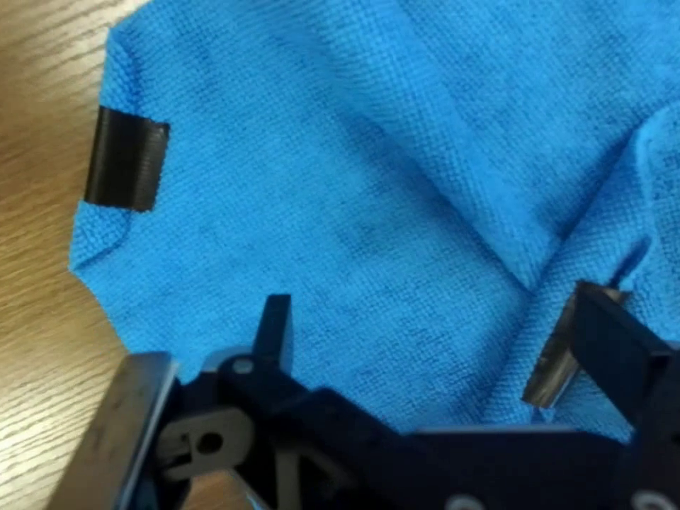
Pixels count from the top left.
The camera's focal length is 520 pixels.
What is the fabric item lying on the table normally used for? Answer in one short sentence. It is normally used for wiping and cleaning surfaces.
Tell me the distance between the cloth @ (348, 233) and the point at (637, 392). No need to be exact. 0.10m.
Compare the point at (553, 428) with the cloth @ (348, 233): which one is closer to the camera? The point at (553, 428).
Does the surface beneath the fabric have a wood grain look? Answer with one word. Yes
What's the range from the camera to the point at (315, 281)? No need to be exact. 0.19m.
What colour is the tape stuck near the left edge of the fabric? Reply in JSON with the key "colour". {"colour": "black"}
